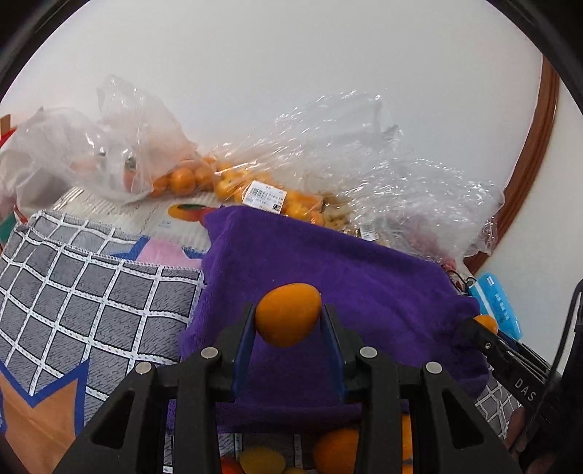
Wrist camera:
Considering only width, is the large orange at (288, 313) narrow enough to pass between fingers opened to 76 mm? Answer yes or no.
yes
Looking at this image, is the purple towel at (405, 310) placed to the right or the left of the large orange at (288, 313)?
right
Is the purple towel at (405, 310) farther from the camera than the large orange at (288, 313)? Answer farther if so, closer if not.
farther
